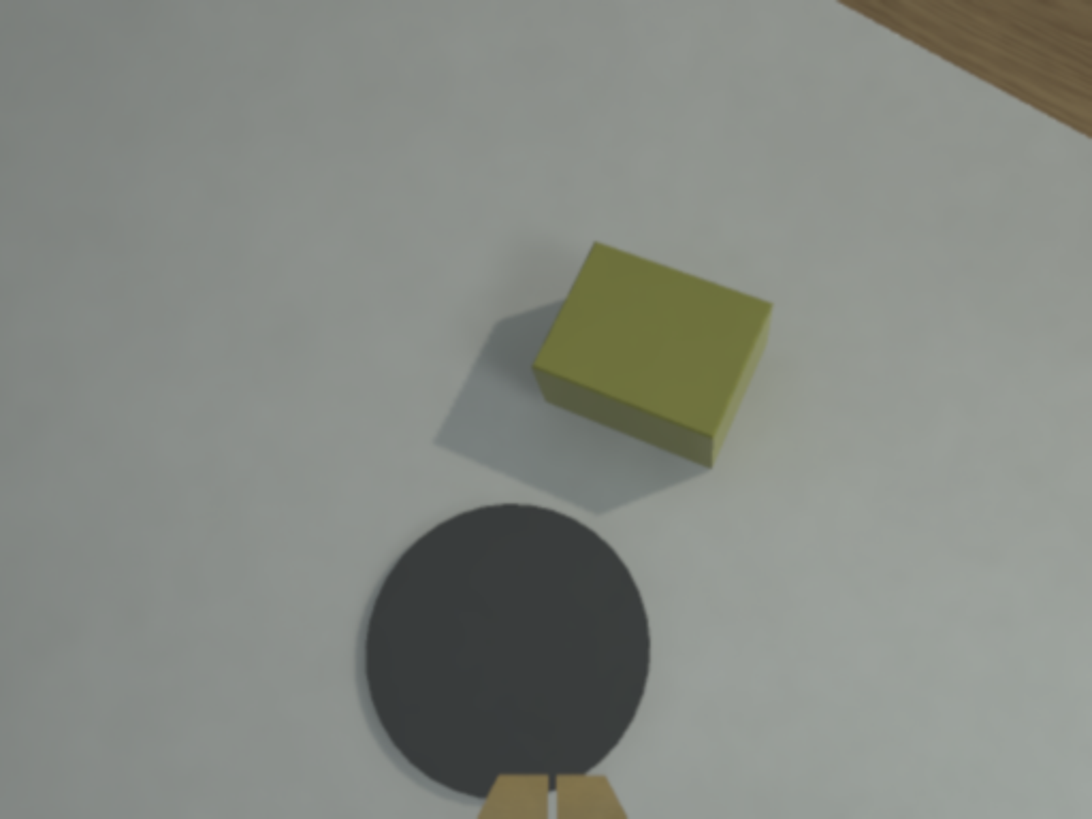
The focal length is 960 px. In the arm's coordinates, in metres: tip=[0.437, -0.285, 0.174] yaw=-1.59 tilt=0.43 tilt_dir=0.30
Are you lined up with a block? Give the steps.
Block: at (653, 352)
Where the gripper would land: (636, 777)
Offset right in the picture ≈ 0.012 m
Offset up in the picture ≈ 0.128 m
Picture right, in the arm's axes = (cos(yaw), sin(yaw)) = (cos(-1.59), sin(-1.59)) = (-0.019, -1.000)
Picture up, in the arm's axes = (-sin(yaw), cos(yaw)) = (1.000, -0.019)
Move = offset right × picture right + offset up × picture up = 0.012 × (-0.019, -1.000) + 0.128 × (1.000, -0.019) = (0.128, -0.014) m
Target = tip + move = (0.437, -0.285) + (0.128, -0.014) = (0.565, -0.299) m
Distance to move = √(0.128² + (-0.014)²) = 0.129 m
Lined up (within 0.02 m)? 0.129 ≥ 0.02, so no
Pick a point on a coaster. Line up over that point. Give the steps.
Coaster: at (506, 649)
Where the gripper would land: (636, 777)
Offset right in the picture ≈ -0.041 m
Offset up in the picture ≈ 0.039 m
Picture right, in the arm's axes = (cos(yaw), sin(yaw)) = (cos(-1.59), sin(-1.59)) = (-0.019, -1.000)
Picture up, in the arm's axes = (-sin(yaw), cos(yaw)) = (1.000, -0.019)
Move = offset right × picture right + offset up × picture up = -0.041 × (-0.019, -1.000) + 0.039 × (1.000, -0.019) = (0.040, 0.040) m
Target = tip + move = (0.437, -0.285) + (0.040, 0.040) = (0.477, -0.245) m
Distance to move = √(0.040² + 0.040²) = 0.057 m
Lined up already (within 0.02 m)? 0.057 ≥ 0.02, so no
